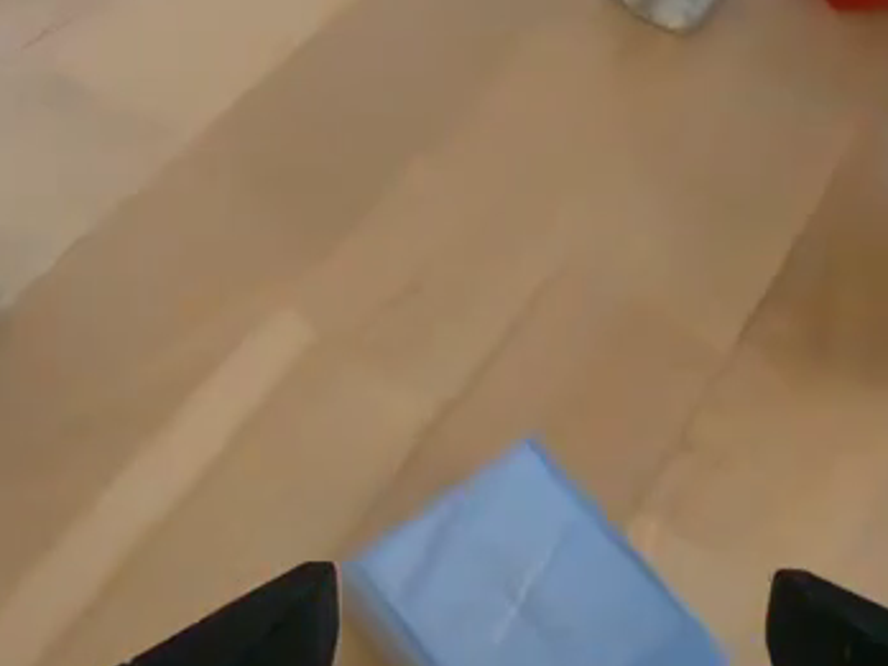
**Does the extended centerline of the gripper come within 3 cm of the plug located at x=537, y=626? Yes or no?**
yes

